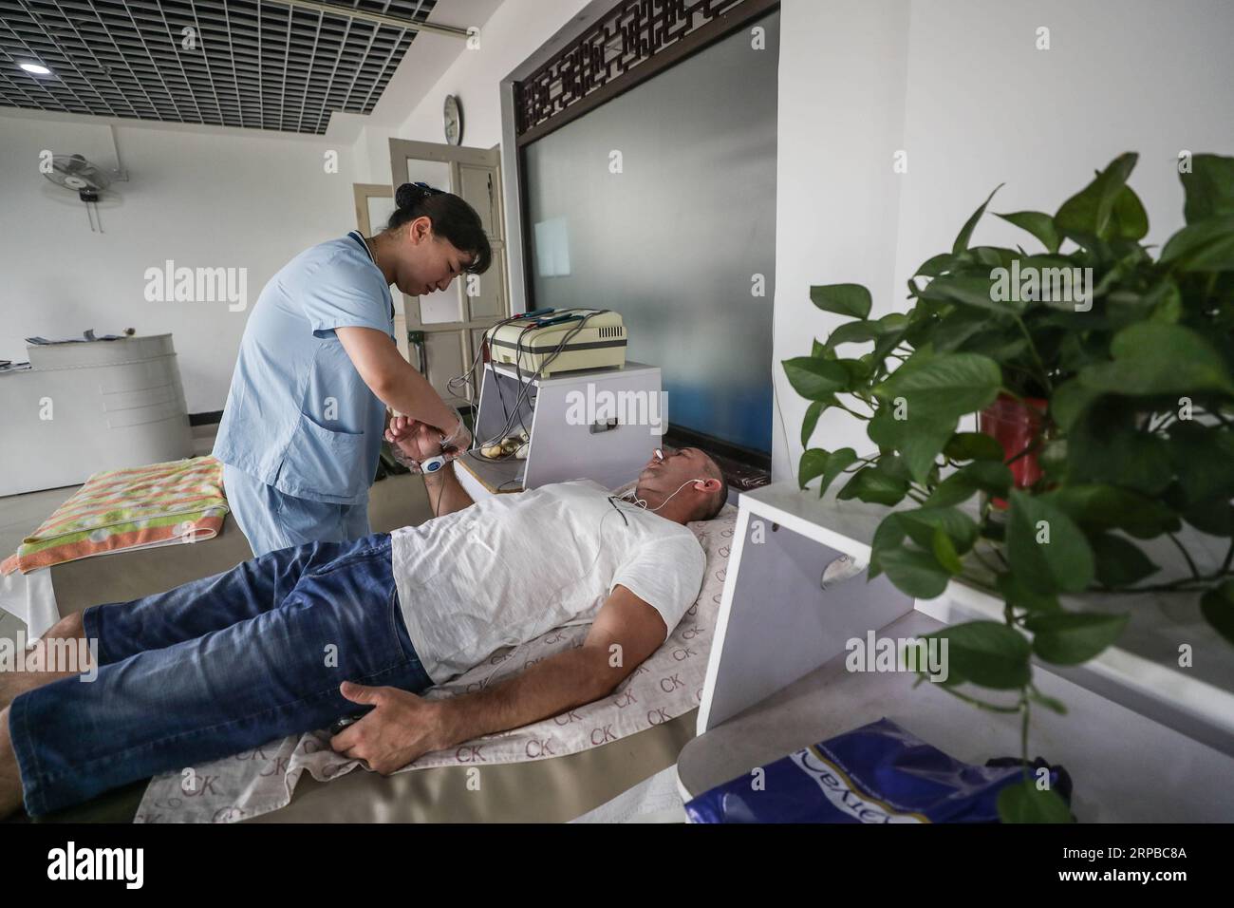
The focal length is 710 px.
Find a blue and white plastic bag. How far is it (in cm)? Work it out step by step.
Location: (863, 782)
Edges: (689, 804), (1062, 775)
Size in the image = sqrt((1062 - 689)^2 + (804 - 775)^2) = 374 px
Physical size ≈ 45.2 cm
Depth = focal length * physical size / size in the image = 710 * 45.2 / 374 = 85.8 cm
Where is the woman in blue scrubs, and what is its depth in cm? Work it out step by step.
Location: (336, 372)
Edges: (251, 546), (428, 187)
Size in the image = sqrt((428 - 251)^2 + (546 - 187)^2) = 400 px
Physical size ≈ 108.0 cm
Depth = focal length * physical size / size in the image = 710 * 108.0 / 400 = 191.7 cm
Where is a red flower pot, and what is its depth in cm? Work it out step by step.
Location: (1015, 436)
Edges: (1006, 506), (1011, 397)
Size in the image = sqrt((1011 - 1006)^2 + (506 - 397)^2) = 109 px
Physical size ≈ 11.1 cm
Depth = focal length * physical size / size in the image = 710 * 11.1 / 109 = 72.3 cm
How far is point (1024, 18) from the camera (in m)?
1.18
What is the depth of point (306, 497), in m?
1.95
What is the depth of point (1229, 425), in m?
0.59
